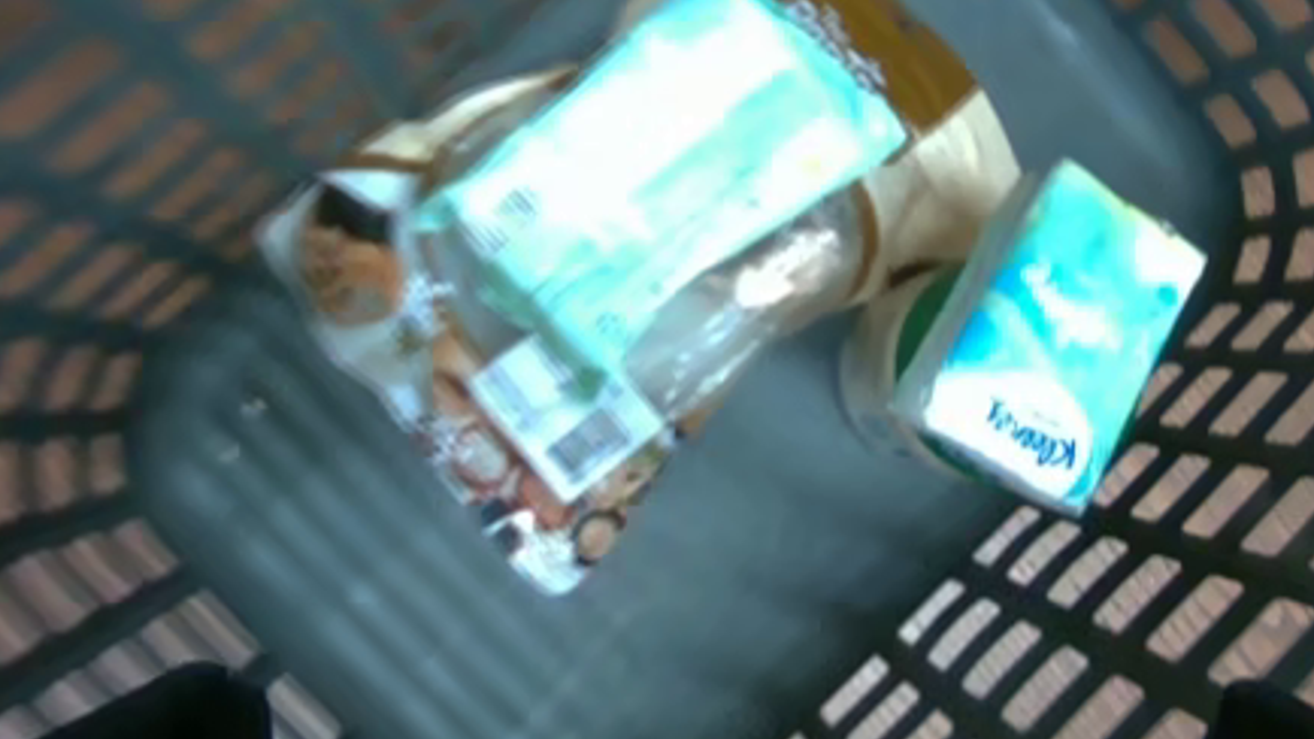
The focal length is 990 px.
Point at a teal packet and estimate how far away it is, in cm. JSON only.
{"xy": [713, 125], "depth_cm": 28.5}
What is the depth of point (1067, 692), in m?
0.25
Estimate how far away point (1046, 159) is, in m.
0.36
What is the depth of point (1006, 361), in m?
0.24
